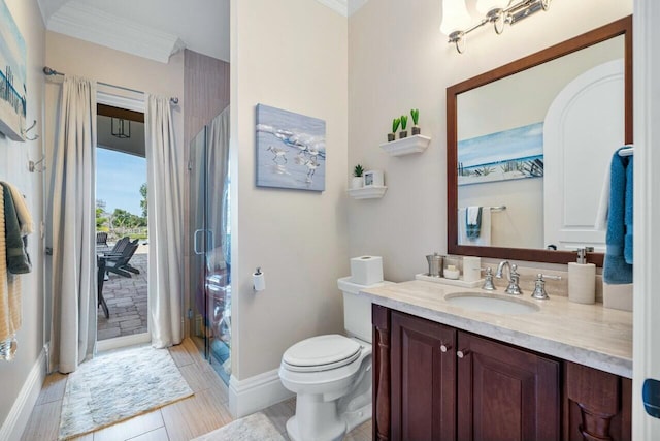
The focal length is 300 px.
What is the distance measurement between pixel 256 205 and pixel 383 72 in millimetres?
1254

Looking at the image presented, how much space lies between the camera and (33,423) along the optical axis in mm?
1772

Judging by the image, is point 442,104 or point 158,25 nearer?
point 442,104

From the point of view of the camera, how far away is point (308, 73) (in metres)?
2.19

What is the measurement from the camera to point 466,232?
1.64 metres

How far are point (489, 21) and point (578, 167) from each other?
32.2 inches

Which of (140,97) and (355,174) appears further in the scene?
(140,97)

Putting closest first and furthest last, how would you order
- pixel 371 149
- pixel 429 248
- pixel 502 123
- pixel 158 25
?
pixel 502 123
pixel 429 248
pixel 371 149
pixel 158 25

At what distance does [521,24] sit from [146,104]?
2.91 meters

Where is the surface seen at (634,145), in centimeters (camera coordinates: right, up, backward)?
(57, 14, -57)

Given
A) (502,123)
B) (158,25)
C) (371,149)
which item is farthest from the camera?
(158,25)

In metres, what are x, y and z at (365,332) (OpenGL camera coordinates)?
(0.22, -0.68, -1.85)

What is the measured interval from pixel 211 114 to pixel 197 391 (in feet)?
8.34

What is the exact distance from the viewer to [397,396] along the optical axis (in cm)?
132

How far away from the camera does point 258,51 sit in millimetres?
1943

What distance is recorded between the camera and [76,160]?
2467 millimetres

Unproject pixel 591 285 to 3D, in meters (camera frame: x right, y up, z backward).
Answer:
(1.01, -0.25, -1.18)

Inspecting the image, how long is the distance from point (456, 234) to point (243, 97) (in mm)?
1509

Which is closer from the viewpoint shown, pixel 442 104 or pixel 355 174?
pixel 442 104

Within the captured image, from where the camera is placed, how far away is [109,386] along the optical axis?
2.15 metres

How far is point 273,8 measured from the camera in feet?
6.62

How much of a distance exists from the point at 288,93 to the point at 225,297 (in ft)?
4.96

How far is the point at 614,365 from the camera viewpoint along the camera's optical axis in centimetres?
73
